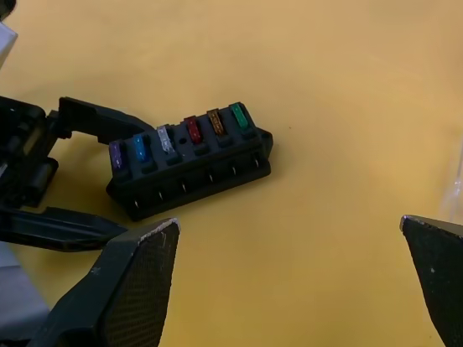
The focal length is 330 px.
1. If something is placed just left of the green fuse seen at (241, 121) in the picture, is it on the side of the green fuse seen at (241, 121) that faces the blue fuse seen at (141, 152)?
Yes
2. Measured horizontally, which is nearer the left border of the photo: the green fuse seen at (241, 121) or the blue fuse seen at (141, 152)?
The blue fuse
